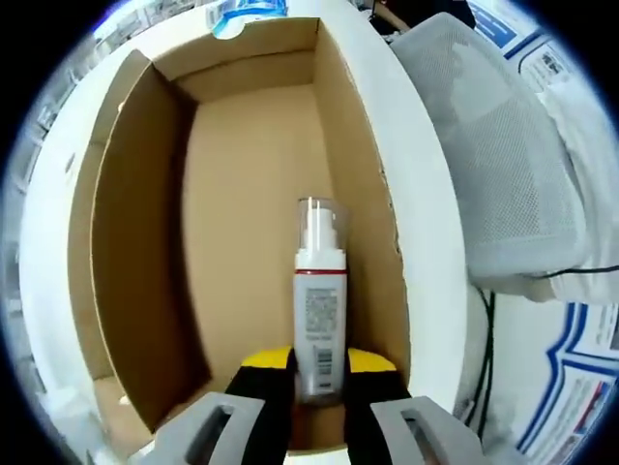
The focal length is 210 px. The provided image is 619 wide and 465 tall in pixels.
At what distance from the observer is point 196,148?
146mm

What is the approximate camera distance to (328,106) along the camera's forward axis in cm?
13.0

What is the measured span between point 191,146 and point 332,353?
0.666ft

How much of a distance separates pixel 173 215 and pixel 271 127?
116 millimetres

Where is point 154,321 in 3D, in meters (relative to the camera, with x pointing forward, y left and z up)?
(0.101, 0.114, -0.048)

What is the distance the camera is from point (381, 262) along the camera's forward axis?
0.092 metres

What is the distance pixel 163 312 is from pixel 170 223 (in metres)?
0.073

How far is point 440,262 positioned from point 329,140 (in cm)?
15.4

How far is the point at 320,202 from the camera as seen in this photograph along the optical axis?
0.107 metres

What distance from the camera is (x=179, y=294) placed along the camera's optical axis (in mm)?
136

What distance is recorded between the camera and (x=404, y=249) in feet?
0.568

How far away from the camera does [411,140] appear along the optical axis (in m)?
0.186

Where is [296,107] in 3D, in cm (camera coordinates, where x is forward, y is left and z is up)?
(16.2, 2.2, 14.2)

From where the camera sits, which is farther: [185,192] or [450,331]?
[450,331]

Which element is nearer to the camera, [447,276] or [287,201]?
[287,201]

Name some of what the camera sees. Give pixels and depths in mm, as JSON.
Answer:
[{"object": "white bottle", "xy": [319, 310], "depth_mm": 96}, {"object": "open box", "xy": [242, 194], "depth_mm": 150}]

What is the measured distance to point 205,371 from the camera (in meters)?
0.132

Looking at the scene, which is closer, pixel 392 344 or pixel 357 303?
pixel 392 344
